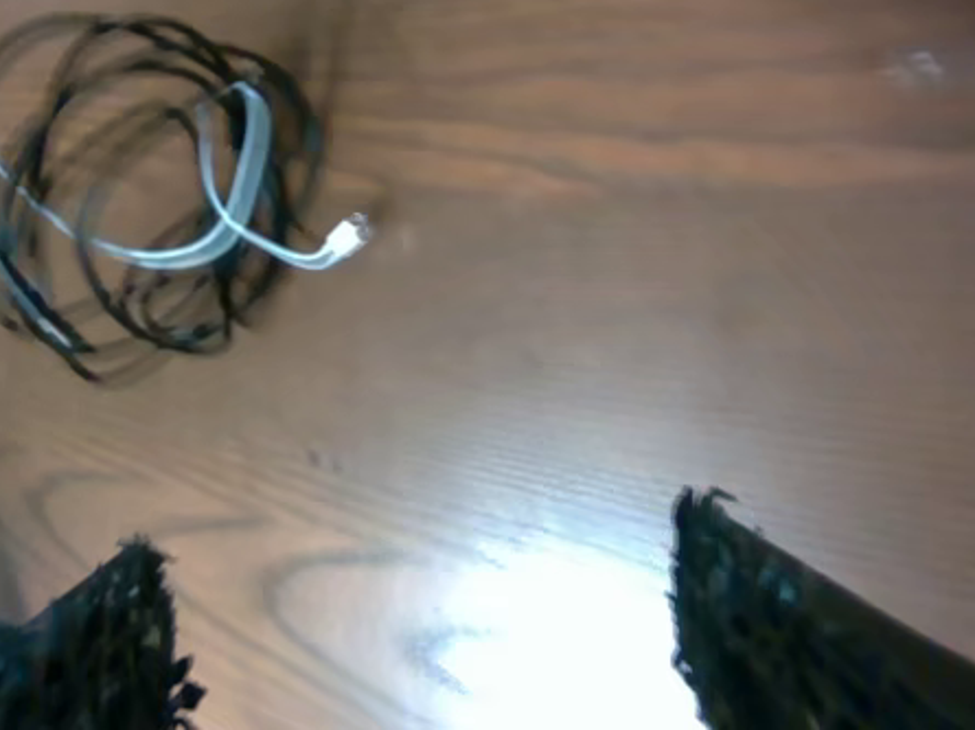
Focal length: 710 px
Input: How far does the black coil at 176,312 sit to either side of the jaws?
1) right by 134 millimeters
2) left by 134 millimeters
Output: 2
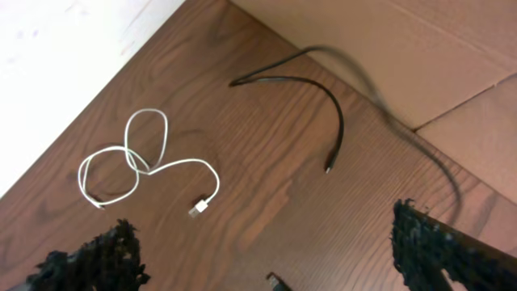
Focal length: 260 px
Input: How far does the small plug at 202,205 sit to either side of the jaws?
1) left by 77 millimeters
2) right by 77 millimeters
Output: 1
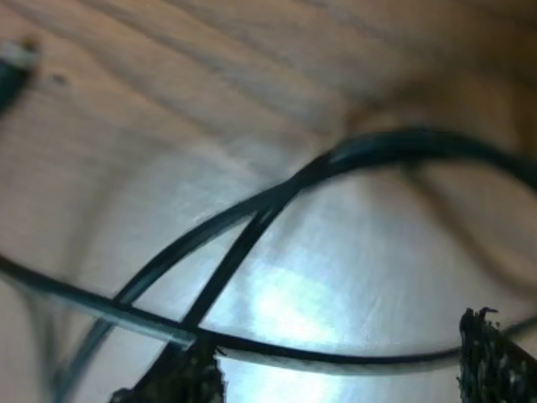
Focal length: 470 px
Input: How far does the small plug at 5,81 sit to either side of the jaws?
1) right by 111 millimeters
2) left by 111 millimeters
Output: 2
